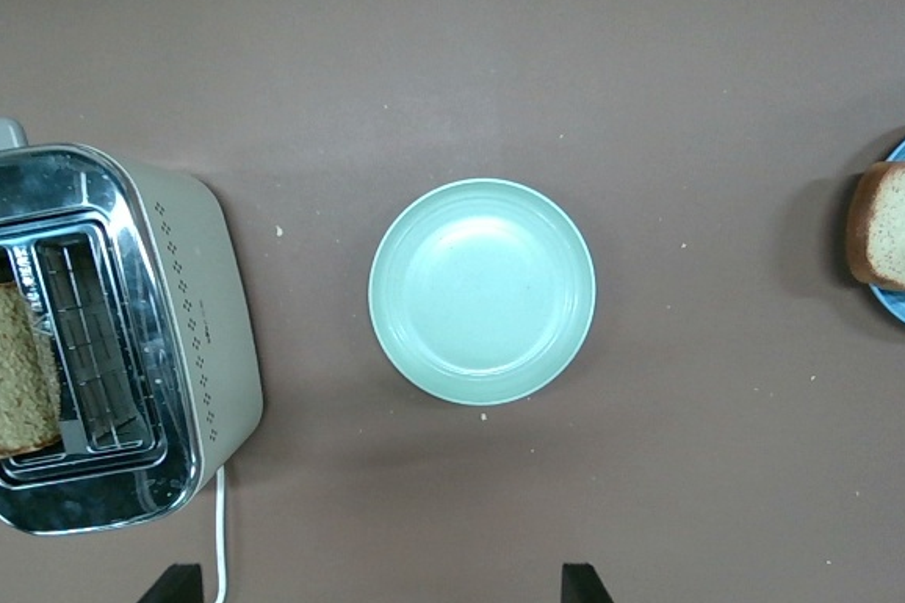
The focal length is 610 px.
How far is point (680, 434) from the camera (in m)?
0.57
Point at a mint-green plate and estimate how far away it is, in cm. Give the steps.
Pixel: (483, 278)
Edge pixels: (482, 179), (482, 404)
Size in the image = 404 − 179 = 225 px
True size ≈ 19.8 cm
Distance = focal length × true size ÷ size in the image = 610 × 19.8 ÷ 225 = 53.7 cm
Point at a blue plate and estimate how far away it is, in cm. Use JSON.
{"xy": [896, 304], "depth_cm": 53.1}
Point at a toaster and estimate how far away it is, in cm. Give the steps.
Pixel: (113, 245)
Edge pixels: (37, 145), (148, 521)
Size in the image = √((148 − 37)² + (521 − 145)²) = 392 px
True size ≈ 24.3 cm
Distance = focal length × true size ÷ size in the image = 610 × 24.3 ÷ 392 = 37.8 cm
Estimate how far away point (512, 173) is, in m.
0.53
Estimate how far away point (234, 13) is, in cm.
51.4
